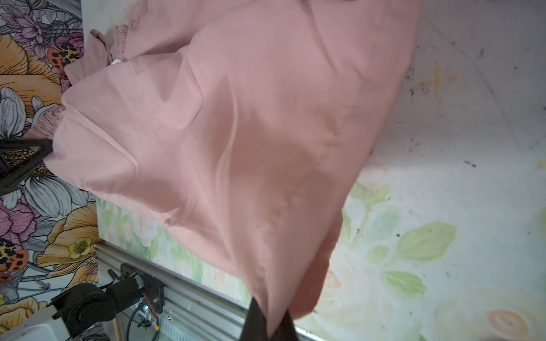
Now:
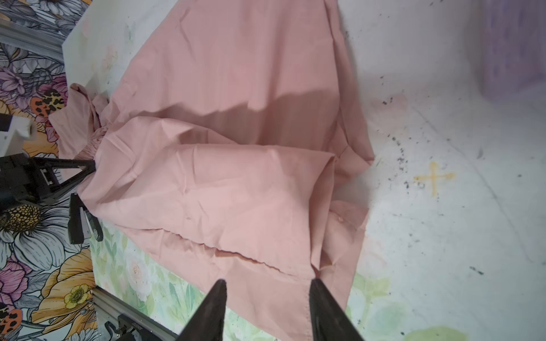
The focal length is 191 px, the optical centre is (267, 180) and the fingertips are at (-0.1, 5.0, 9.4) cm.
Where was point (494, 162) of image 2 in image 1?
[494, 59]
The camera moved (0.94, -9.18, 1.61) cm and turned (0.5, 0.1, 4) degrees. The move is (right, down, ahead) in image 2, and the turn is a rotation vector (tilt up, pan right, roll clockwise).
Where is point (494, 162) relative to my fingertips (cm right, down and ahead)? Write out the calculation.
In image 1: (494, 59)
Lens distortion: small
Without the rotation = (494, 59) rotated by (-0.5, -0.1, -4) degrees = (483, 46)
Parallax in y = 46 − 162 = -116 px
Pixels from centre = 46 − 180 = -134 px
Depth = (focal length × move down − pixels from centre × move ahead) / parallax = (191 × (-9.18) − (-134) × 1.61) / (-116) = (-1753.38 − (-215.74)) / (-116) = -1537.64 / (-116) = 13.3 cm
Right of the camera = (x − centre x) × depth / focal length = (494 − 267) × 13.3 / 191 = 15.8 cm
Down from the camera = (y − centre y) × depth / focal length = (162 − 180) × 13.3 / 191 = -1.3 cm
Offset = (right, down, depth) − fingertips = (15.8, -1.3, 13.3) − (-0.1, 5.0, 9.4) = (15.9, -6.3, 3.9) cm
Would the fingertips close on that exact spot? no
